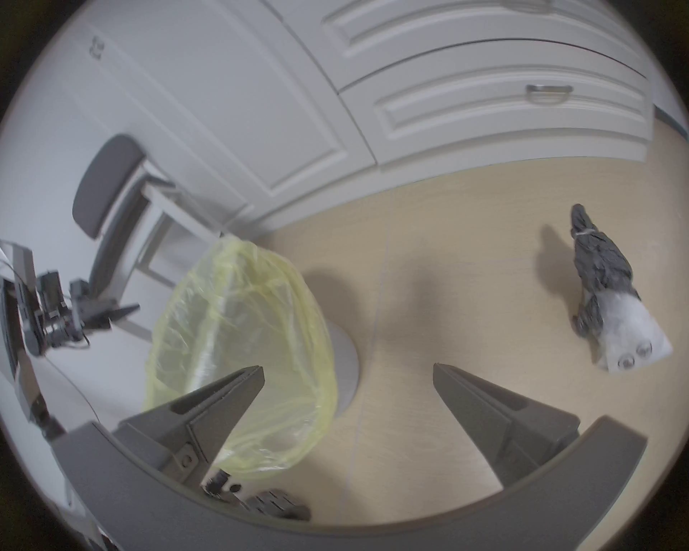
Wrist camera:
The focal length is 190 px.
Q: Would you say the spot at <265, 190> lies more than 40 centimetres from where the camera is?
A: Yes.
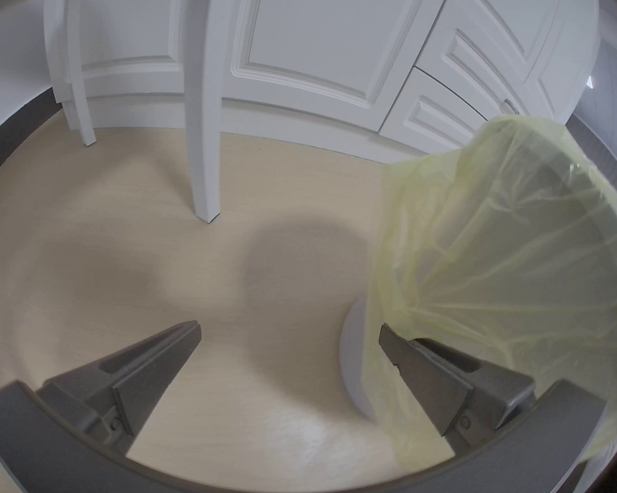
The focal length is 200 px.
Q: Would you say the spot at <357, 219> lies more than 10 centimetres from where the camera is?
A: Yes.
